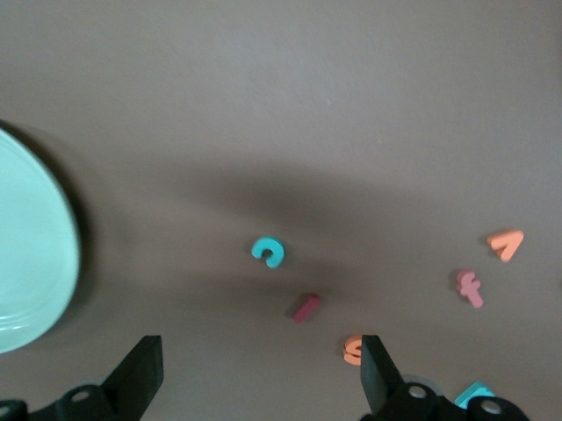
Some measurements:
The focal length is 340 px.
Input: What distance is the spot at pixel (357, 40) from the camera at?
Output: about 0.237 m
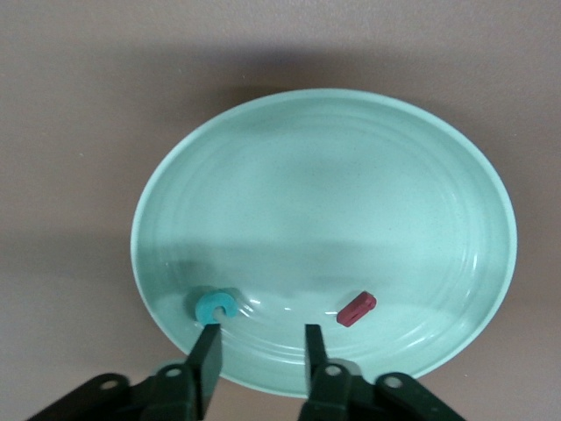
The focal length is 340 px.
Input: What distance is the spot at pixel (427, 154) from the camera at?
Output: about 0.160 m
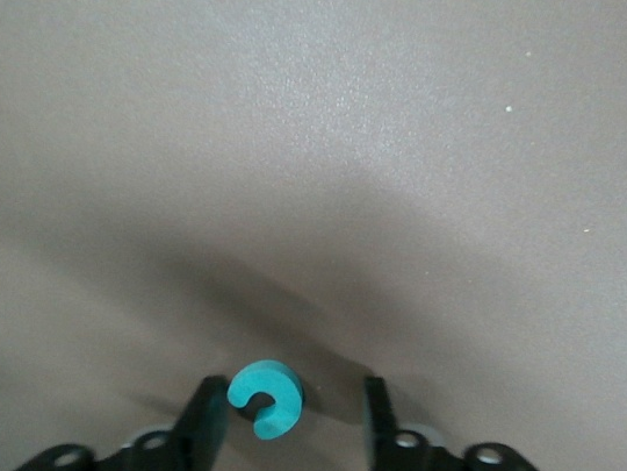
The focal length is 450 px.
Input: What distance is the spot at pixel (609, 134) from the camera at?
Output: about 0.142 m
